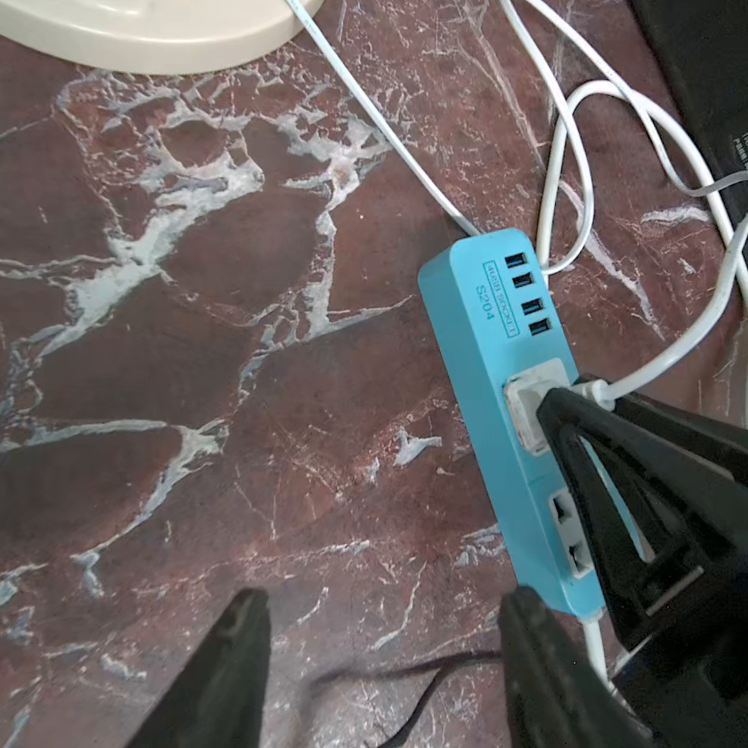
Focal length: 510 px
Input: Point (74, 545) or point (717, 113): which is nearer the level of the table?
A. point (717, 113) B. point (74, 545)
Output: B. point (74, 545)
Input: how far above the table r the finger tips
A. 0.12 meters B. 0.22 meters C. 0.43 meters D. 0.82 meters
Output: A. 0.12 meters
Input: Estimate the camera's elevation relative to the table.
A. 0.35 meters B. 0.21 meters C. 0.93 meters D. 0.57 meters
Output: B. 0.21 meters
